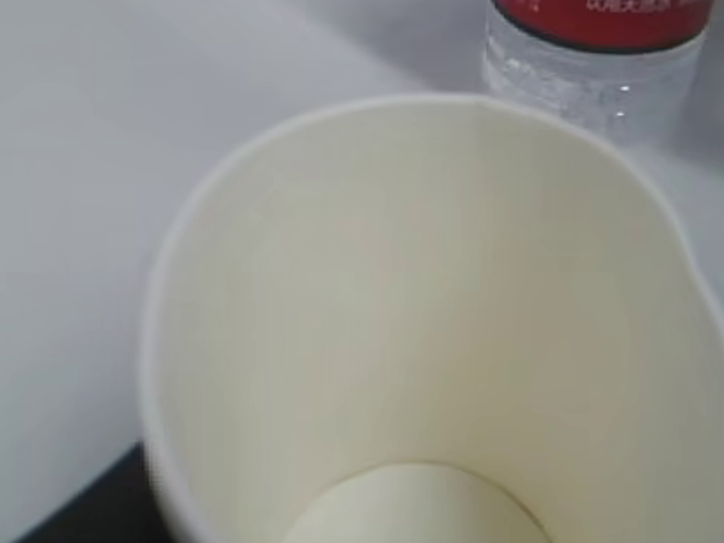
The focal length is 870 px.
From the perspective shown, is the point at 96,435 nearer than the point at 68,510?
No

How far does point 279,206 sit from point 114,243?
0.116 metres

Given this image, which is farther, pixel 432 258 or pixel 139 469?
pixel 432 258

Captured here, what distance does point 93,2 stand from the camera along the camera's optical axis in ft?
1.029

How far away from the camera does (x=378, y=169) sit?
121mm

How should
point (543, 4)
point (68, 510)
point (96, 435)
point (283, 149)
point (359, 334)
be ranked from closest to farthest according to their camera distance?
point (68, 510), point (283, 149), point (359, 334), point (96, 435), point (543, 4)

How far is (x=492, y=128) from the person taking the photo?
118mm

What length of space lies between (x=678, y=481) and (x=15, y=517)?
0.121 m

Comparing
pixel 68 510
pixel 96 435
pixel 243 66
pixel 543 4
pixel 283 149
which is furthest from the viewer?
pixel 243 66

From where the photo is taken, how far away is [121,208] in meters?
0.231

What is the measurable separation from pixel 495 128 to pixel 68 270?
0.132 metres

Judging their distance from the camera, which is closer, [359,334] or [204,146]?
[359,334]

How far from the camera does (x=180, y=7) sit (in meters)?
0.313

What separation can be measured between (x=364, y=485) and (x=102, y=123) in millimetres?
148

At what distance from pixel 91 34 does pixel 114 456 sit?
0.569 ft

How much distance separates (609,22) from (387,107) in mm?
134

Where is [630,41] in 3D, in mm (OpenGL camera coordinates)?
(73, 62, -230)

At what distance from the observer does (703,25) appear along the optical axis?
240mm

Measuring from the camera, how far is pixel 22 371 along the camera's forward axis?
19.2 cm

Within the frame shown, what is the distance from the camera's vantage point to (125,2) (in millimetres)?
315

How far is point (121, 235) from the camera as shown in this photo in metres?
0.224

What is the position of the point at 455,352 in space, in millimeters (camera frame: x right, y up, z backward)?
(15, -13, -145)

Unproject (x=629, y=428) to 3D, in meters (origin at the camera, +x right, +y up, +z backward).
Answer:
(0.036, -0.021, -0.117)
